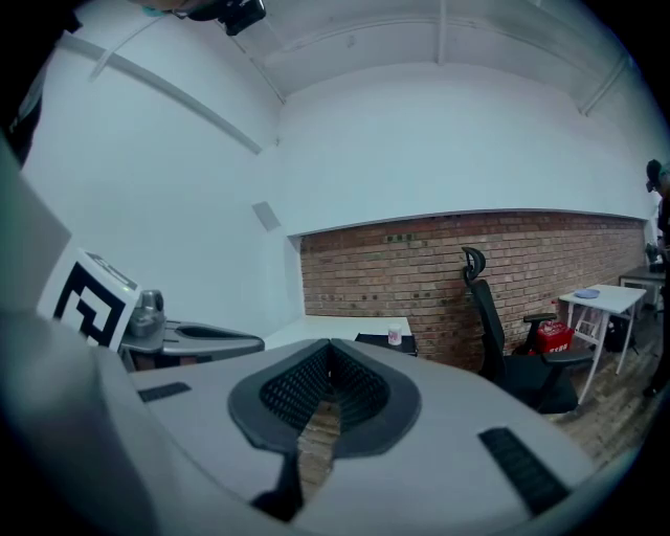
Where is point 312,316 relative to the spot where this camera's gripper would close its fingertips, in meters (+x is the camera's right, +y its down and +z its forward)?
(-0.175, 0.396, 1.131)

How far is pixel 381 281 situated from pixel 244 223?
1039mm

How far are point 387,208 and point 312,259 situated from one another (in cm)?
69.4

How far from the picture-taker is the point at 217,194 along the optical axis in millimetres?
790

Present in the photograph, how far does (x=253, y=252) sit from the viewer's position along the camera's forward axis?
1048 mm

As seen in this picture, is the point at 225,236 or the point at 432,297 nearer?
the point at 225,236

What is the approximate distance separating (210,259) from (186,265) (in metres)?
0.144

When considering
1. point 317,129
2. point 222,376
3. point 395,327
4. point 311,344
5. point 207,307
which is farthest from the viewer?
point 317,129

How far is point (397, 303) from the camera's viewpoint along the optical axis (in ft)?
3.456

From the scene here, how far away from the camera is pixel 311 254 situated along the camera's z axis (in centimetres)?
129.2

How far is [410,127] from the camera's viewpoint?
35.04 inches

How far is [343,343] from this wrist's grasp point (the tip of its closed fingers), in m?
0.015

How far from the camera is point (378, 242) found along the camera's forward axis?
1114 millimetres

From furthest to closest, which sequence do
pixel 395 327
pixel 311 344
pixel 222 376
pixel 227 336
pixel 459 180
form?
pixel 459 180 → pixel 395 327 → pixel 227 336 → pixel 311 344 → pixel 222 376

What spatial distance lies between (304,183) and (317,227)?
38.4 cm

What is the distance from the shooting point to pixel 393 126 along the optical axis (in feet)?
3.058

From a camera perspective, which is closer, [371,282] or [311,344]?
[311,344]

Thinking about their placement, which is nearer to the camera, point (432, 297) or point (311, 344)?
point (311, 344)

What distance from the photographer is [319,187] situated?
1.107 meters

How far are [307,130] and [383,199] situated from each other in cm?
96.2

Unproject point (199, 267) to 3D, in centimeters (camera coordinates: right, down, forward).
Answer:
(-70.9, 3.2, 68.1)

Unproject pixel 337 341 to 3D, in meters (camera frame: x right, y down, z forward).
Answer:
(0.002, 0.055, 0.102)

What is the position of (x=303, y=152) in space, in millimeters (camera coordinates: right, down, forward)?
(-266, -913, 1159)

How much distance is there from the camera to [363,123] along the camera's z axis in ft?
3.285

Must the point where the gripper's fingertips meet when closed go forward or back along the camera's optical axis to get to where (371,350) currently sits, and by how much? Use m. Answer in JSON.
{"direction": "back", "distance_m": 0.018}

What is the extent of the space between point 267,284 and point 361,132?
4.486ft

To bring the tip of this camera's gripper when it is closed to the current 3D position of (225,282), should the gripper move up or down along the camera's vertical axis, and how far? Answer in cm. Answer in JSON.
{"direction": "down", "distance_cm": 7.0}
